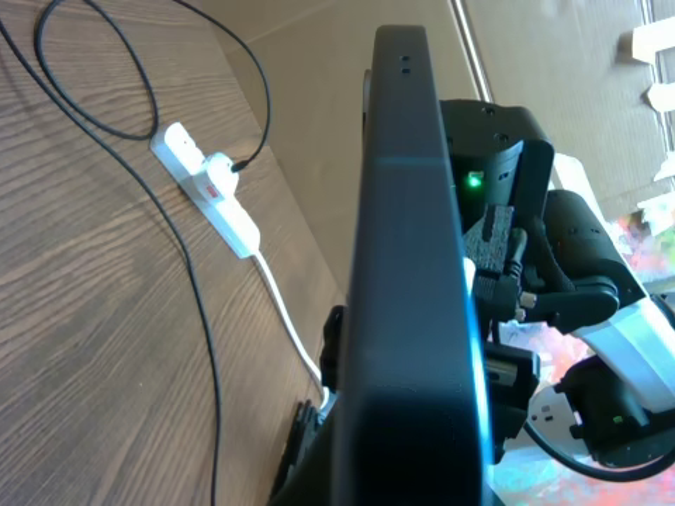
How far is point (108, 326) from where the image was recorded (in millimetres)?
422

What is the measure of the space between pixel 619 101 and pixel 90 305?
0.914 meters

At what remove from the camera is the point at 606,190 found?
2.921 ft

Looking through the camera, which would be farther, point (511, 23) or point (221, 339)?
point (511, 23)

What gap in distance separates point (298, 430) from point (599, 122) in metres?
0.776

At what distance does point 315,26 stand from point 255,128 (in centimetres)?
22.2

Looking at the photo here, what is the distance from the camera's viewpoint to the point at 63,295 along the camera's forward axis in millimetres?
392

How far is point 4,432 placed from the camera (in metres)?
0.316

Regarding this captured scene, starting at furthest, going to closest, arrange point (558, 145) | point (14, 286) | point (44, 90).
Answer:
point (558, 145) > point (44, 90) > point (14, 286)

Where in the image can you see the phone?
(405,253)

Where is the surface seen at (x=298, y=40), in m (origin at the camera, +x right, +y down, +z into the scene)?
(-0.071, -0.398, 0.859)

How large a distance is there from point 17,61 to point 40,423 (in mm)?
317

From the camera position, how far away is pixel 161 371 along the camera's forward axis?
0.461 m

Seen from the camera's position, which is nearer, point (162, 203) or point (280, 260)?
point (162, 203)

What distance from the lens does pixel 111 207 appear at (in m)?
0.477

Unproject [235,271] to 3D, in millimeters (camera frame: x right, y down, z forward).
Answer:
(-142, 27, 658)

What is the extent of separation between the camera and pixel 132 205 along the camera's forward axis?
0.507m

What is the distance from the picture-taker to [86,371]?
38.7 centimetres
